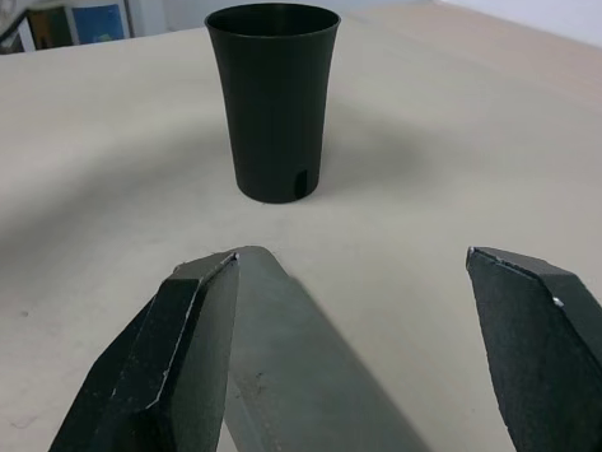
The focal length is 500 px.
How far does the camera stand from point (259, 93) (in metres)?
0.29

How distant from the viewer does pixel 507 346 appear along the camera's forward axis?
0.09 meters

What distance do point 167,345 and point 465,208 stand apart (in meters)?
0.29

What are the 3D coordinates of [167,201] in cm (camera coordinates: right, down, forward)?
(-9.0, -1.6, 33.6)

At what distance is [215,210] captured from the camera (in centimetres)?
32.8

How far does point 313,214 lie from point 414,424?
0.505 ft

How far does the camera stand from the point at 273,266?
24.4 cm

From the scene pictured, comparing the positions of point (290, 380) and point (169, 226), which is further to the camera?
point (169, 226)

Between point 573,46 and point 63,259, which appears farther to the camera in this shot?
point 573,46

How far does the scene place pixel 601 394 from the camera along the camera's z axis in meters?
0.06

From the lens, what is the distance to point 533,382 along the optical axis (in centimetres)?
7.6

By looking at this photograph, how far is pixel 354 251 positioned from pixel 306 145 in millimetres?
74

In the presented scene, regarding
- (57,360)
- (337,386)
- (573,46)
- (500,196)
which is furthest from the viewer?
(573,46)

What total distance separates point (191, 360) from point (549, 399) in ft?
0.17

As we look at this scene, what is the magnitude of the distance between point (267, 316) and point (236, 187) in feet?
0.50

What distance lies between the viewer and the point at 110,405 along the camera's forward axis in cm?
6.1

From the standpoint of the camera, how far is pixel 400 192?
34.7 cm

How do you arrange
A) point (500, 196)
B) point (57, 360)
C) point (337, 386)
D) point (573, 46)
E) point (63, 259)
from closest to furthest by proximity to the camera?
point (337, 386) → point (57, 360) → point (63, 259) → point (500, 196) → point (573, 46)

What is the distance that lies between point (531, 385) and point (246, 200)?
0.27 meters

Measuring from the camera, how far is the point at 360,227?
1.029ft

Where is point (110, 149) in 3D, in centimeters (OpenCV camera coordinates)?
(-15.3, -6.1, 39.6)

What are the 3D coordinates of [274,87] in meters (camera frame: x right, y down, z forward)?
(-0.015, -0.078, 0.282)

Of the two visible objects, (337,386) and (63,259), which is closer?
(337,386)
